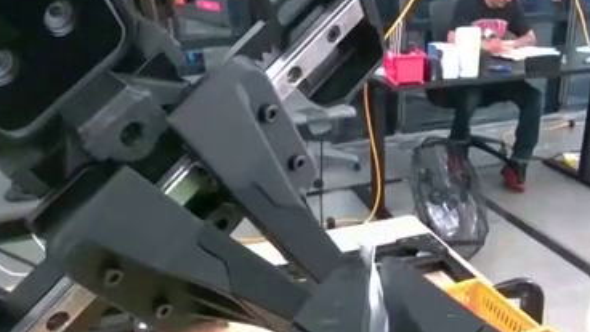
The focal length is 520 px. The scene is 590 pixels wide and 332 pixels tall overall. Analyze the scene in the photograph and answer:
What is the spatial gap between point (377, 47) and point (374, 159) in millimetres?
2594

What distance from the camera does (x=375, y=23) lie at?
0.19m

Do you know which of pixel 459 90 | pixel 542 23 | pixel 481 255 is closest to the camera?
pixel 481 255

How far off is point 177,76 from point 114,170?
3.2 cm

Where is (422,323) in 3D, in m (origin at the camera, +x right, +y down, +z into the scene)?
(0.018, 0.023, 0.073)

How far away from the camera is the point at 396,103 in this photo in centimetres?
326.2

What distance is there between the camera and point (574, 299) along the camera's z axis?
76.15 inches

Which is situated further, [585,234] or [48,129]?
[585,234]

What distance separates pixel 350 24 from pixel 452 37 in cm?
235.6

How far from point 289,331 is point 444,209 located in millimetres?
2241

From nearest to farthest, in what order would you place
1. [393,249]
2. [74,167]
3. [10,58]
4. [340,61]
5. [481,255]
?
[10,58] → [74,167] → [340,61] → [393,249] → [481,255]

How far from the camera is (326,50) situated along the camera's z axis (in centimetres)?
17.7

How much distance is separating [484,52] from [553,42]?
1.66m

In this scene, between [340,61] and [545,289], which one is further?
[545,289]

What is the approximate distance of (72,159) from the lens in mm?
142

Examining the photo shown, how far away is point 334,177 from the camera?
3311 mm

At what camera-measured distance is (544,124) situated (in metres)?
3.89

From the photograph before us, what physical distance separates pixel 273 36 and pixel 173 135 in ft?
0.15

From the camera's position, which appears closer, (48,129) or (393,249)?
(48,129)

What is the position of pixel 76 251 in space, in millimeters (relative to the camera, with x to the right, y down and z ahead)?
(-51, 20, 123)

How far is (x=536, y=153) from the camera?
3.38 metres

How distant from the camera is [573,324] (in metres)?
1.79

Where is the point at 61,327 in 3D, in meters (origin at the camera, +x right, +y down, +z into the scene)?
(-0.064, 0.044, 0.144)
